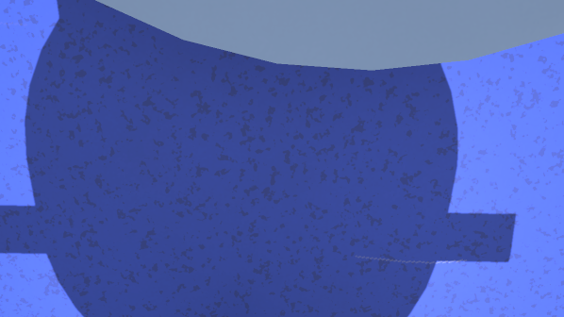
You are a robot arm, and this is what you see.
Question: Are the camera and pixel (x=258, y=227) separated by more than 0.24m? Reply YES or NO.
Answer: NO.

Question: From this vantage point, how far off is pixel (x=291, y=284)? Measure in m. Number only.
Answer: 0.100

Question: What's the distance from my viewpoint to pixel (x=423, y=66)? Measure in m. Number only.
Answer: 0.088

Question: Please tell me the depth of pixel (x=76, y=299) as seen from the camera. Measure in m. Number only.
Answer: 0.103

Question: What depth would a depth sensor at the camera report for pixel (x=61, y=175)? Measure in m. Number only.
Answer: 0.095

Question: From the camera's point of view, is pixel (x=321, y=223) more than 0.044m away? Reply YES or NO.
Answer: YES.

Question: How far into the scene is pixel (x=314, y=286), counting from the camera? Measure in m. Number only.
Answer: 0.100

